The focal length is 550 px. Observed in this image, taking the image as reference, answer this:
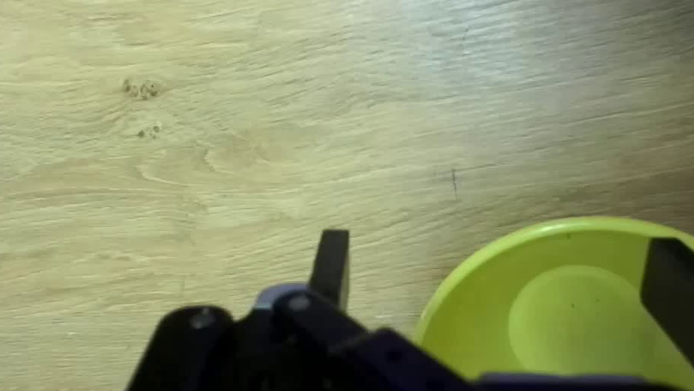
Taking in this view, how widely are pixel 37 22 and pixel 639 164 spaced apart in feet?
1.27

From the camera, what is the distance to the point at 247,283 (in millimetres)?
368

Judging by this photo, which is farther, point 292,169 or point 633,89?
point 292,169

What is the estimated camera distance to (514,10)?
0.926 ft

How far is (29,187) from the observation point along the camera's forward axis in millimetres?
416

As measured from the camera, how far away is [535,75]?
284 millimetres

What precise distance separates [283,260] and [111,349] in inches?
6.48

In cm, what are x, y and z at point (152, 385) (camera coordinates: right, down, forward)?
(-3.2, 3.1, 9.3)

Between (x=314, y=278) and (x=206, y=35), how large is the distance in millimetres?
256

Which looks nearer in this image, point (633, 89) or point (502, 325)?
point (633, 89)

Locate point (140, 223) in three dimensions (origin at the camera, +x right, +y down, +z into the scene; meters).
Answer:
(-0.141, 0.020, 0.389)

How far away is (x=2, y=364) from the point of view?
458 mm

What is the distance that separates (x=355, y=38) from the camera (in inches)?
12.32

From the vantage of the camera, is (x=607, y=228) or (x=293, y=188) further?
(x=293, y=188)

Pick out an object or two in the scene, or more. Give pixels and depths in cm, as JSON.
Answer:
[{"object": "bowl", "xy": [473, 306], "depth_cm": 28.2}, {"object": "counter", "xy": [159, 201], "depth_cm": 38.1}]

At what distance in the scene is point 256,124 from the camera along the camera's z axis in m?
0.34

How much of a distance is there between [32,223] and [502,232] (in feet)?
1.11

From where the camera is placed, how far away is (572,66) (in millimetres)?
278
